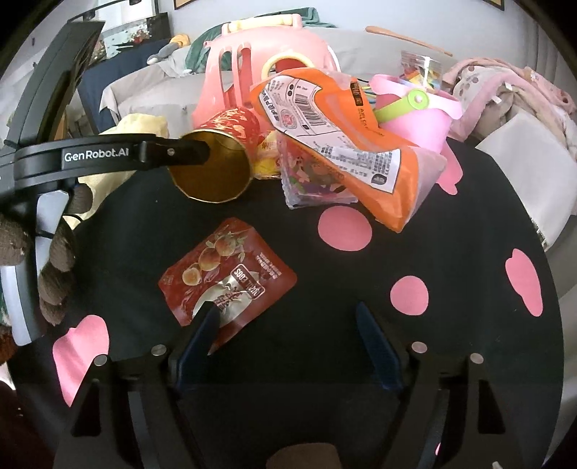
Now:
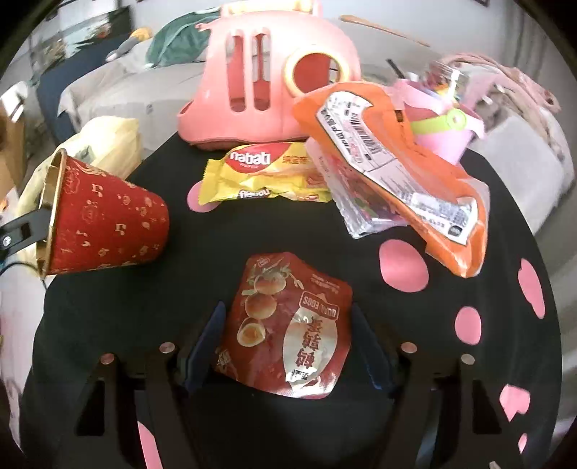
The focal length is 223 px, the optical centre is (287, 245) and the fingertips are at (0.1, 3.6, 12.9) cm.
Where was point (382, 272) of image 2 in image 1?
[319, 230]
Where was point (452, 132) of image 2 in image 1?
[418, 114]
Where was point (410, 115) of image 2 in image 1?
[380, 104]
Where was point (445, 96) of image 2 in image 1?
[417, 83]
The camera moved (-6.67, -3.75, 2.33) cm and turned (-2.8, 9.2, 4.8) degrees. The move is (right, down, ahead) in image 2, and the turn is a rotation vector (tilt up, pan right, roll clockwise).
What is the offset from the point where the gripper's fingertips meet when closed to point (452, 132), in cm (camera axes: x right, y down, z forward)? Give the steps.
Match in image 1: (418, 114)
Lens distortion: too large to triangulate
Estimated depth ≈ 14.6 cm
Right of the camera ≈ 15.7 cm
Down from the camera ≈ -10.6 cm
Offset = (right, down, depth) - fingertips = (15.7, -10.6, 14.6) - (0.1, 3.6, 12.9) = (15.6, -14.2, 1.7) cm
Between the fingers? no
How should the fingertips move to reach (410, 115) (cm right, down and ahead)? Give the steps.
Match in image 1: (380, 104)
Lens distortion: too large to triangulate
Estimated depth ≈ 16.8 cm
Right of the camera ≈ 12.3 cm
Down from the camera ≈ -12.8 cm
Offset = (right, down, depth) - fingertips = (12.3, -12.8, 16.8) - (0.1, 3.6, 12.9) = (12.2, -16.4, 3.9) cm
Between the fingers? no
